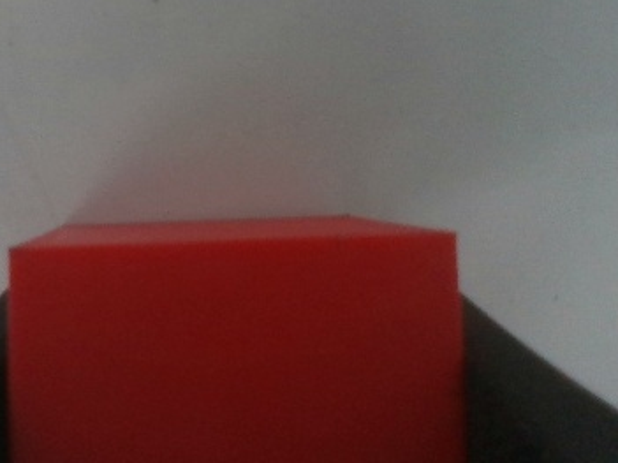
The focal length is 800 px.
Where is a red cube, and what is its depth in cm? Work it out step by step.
Position in the image: (226, 340)
Edges: (9, 339), (462, 339)
Apparent size = 462 − 9 = 453 px
True size ≈ 5.3 cm
Distance = focal length × true size ÷ apparent size = 800 × 5.3 ÷ 453 = 9.4 cm
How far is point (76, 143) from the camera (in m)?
0.13
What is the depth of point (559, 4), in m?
0.14
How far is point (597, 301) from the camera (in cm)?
14.8
